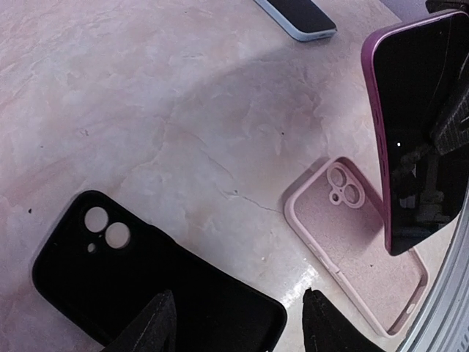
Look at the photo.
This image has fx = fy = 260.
Query: Which side of the image centre has room free of the pink case at pixel (334, 212), right or left?
Result: left
Query: Which direction, right or left, do you sweep the phone at pixel (412, 61) to get it closer to the gripper, as the camera sees it?
Result: left
Query: Is the phone at pixel (412, 61) lost if only the left half of the frame is kept?
Result: yes
